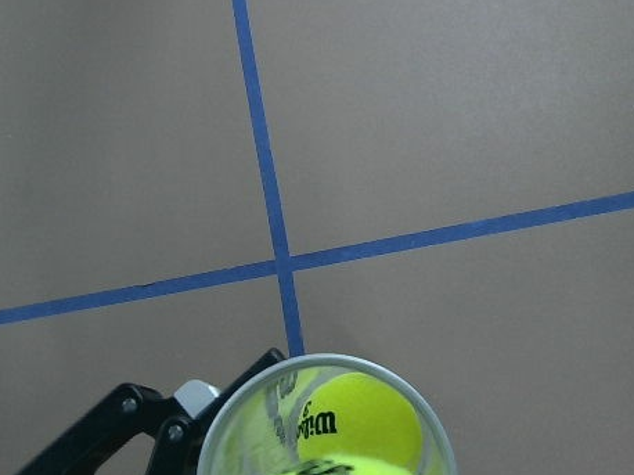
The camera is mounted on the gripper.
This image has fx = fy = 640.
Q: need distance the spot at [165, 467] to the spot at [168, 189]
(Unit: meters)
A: Looks like 0.261 m.
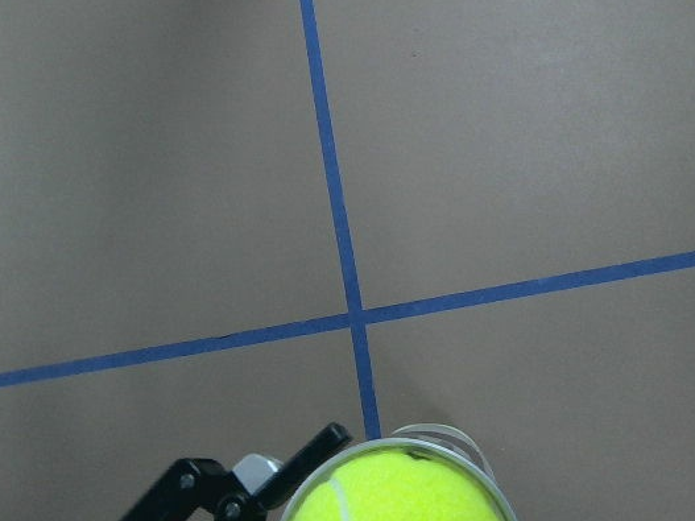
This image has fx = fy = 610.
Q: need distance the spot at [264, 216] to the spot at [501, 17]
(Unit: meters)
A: Looks like 0.227 m.
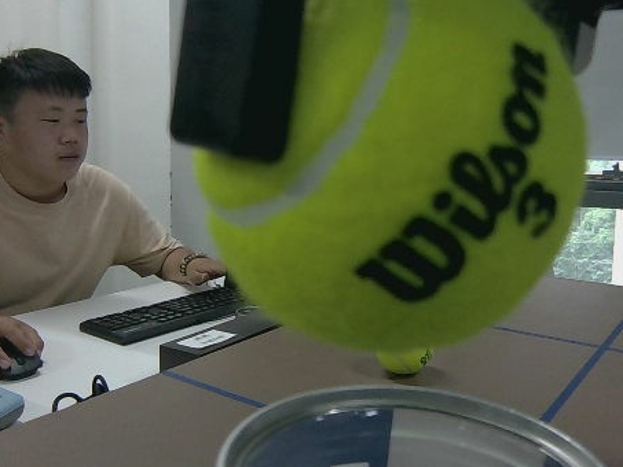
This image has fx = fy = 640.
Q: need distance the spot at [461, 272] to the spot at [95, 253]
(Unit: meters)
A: Looks like 1.492 m.
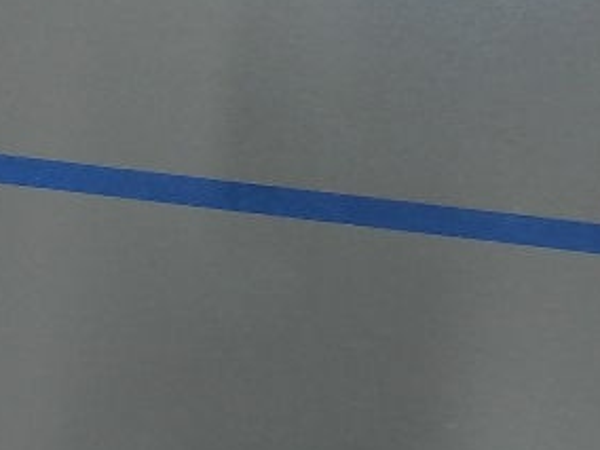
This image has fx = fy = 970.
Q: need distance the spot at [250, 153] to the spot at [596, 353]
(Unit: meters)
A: Looks like 0.136 m.
